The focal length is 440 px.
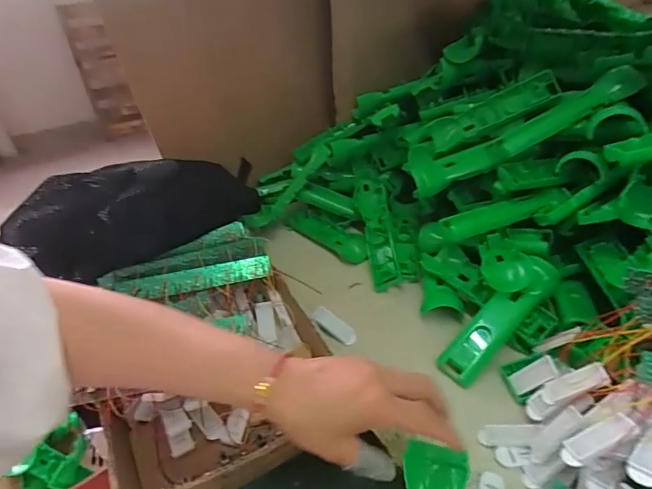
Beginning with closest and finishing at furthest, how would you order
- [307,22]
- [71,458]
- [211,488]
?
1. [211,488]
2. [71,458]
3. [307,22]

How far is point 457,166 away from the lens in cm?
52.5

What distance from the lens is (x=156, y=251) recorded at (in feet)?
1.614

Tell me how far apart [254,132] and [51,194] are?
77.3 cm

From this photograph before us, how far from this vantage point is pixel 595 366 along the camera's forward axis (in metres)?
0.378

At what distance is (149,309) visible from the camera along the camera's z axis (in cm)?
31.2

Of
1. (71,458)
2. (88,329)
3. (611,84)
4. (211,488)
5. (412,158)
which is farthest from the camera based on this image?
(71,458)

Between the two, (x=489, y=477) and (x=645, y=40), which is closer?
(x=489, y=477)

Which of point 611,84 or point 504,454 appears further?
point 611,84

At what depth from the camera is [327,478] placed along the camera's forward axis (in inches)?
16.10

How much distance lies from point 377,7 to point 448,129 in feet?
0.660

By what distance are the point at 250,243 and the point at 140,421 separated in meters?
0.220

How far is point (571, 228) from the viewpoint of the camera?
1.614ft

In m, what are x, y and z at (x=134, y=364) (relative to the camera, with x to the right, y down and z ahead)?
(-0.132, 0.083, 0.306)

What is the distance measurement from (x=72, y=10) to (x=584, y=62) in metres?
1.327

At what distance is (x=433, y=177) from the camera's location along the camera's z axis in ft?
1.741

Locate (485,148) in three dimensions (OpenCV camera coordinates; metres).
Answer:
(0.193, -0.116, 0.525)

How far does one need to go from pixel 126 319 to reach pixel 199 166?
0.844 ft

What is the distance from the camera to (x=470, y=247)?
1.762 ft

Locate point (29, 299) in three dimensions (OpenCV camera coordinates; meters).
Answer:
(-0.170, 0.032, 0.254)

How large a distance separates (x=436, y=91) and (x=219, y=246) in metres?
0.366

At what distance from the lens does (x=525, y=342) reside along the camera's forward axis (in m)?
0.464
